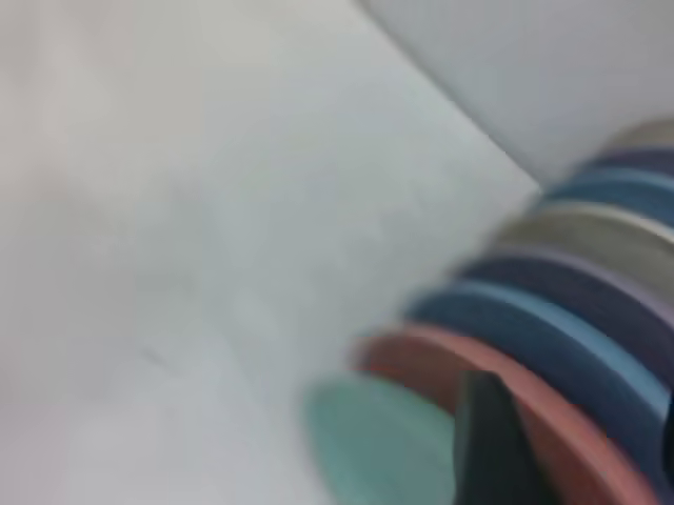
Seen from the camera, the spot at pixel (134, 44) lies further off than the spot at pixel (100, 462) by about five inches.
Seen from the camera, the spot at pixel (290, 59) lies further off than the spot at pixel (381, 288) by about three inches.
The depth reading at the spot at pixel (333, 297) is nineteen inches.
